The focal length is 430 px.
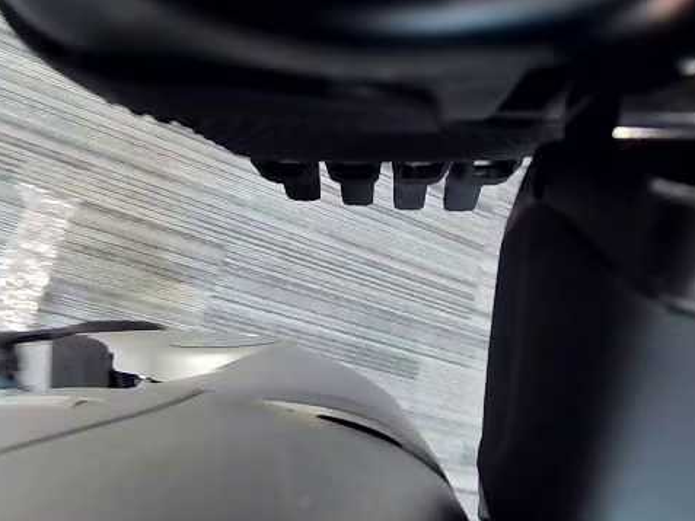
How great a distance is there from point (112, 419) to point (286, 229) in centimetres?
49.1

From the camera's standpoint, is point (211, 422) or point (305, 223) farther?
point (305, 223)

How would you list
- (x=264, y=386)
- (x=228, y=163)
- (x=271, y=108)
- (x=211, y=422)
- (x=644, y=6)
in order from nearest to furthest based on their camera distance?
1. (x=644, y=6)
2. (x=271, y=108)
3. (x=211, y=422)
4. (x=264, y=386)
5. (x=228, y=163)

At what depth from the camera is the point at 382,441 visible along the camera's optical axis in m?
0.092

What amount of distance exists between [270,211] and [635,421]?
53.8 cm

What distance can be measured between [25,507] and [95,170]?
1.749ft

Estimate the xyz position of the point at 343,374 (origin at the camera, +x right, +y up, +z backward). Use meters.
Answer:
(-0.002, -0.048, -0.185)

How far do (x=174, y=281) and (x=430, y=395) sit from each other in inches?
14.36

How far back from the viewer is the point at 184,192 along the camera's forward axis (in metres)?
0.525

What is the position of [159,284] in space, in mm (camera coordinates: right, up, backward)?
(-209, -27, -508)

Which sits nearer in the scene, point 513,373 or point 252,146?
point 513,373

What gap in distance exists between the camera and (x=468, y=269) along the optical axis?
644 mm

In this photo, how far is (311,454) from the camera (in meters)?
0.078

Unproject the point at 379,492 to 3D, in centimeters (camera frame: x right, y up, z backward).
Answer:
(0.5, -3.9, -7.3)

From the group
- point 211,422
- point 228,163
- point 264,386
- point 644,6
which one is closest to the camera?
point 644,6

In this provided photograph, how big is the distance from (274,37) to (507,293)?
40 millimetres

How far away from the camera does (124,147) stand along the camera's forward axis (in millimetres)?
511

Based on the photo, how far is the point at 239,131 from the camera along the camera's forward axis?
6.9 centimetres

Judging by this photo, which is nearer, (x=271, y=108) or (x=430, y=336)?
(x=271, y=108)

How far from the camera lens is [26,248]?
476 mm

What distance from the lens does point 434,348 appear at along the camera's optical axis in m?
0.613

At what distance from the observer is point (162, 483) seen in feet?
0.212
